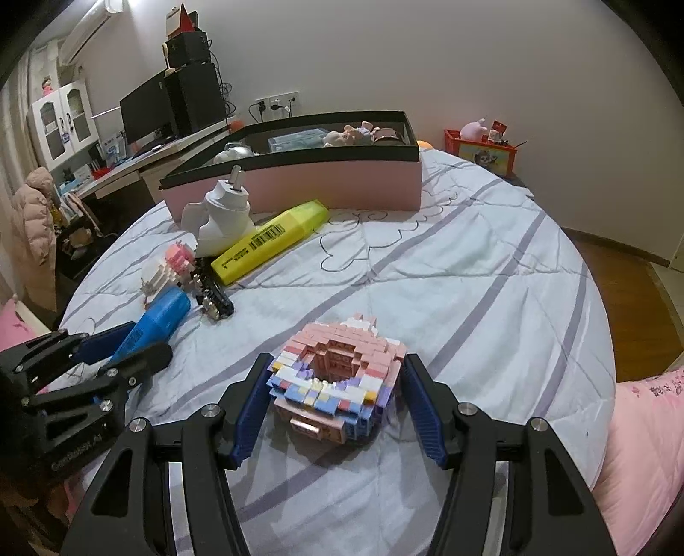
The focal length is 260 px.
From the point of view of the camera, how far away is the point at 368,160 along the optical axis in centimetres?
19.2

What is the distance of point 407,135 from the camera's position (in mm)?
272

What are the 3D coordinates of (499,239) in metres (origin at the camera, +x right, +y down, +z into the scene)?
(0.125, -0.041, 0.171)

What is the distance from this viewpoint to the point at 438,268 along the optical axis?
158 millimetres

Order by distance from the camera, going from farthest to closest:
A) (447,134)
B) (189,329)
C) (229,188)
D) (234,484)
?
(447,134) > (229,188) > (189,329) > (234,484)

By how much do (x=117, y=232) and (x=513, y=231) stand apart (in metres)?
2.120

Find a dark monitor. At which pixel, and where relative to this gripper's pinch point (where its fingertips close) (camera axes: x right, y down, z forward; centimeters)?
(143, 112), offset (-115.9, -112.1, 84.4)

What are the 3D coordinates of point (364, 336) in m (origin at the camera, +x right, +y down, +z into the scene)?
(0.012, 0.018, 0.108)

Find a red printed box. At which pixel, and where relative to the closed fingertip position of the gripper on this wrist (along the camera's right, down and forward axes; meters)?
(485, 152), offset (0.659, -0.658, 0.778)

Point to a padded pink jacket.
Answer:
[36,231]

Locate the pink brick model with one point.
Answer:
[338,377]

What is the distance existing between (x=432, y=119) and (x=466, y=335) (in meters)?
1.327

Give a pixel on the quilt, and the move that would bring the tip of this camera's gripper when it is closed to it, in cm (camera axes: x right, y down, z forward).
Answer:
(492, 274), offset (9.9, -4.9, 1.9)

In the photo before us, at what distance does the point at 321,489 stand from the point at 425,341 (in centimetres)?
8.4

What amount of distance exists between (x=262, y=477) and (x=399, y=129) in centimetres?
43.2

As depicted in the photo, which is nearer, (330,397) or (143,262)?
(330,397)

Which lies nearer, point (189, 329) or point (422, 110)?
point (189, 329)

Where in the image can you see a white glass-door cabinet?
[60, 124]

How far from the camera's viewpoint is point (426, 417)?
3.05 inches

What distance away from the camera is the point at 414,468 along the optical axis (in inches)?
3.28

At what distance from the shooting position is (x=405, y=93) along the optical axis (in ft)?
3.160

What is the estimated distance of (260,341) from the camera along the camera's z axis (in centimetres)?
13.7

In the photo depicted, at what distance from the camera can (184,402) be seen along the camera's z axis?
11.2cm
